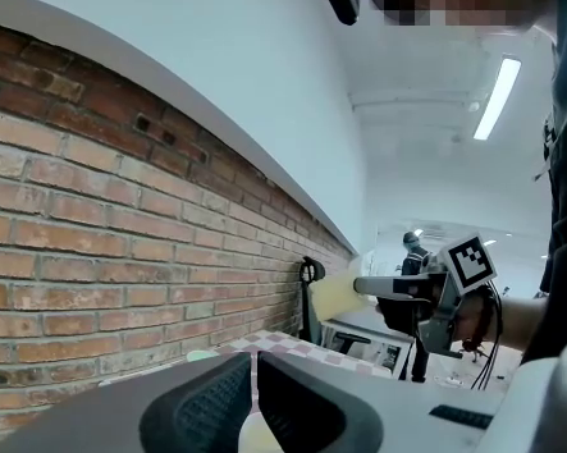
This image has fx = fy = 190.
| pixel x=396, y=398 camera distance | 5 cm |
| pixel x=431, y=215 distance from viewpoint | 332 cm |
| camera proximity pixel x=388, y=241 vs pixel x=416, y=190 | pixel x=416, y=190 |
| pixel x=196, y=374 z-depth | 7 cm |
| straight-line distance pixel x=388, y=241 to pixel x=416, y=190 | 140 cm |
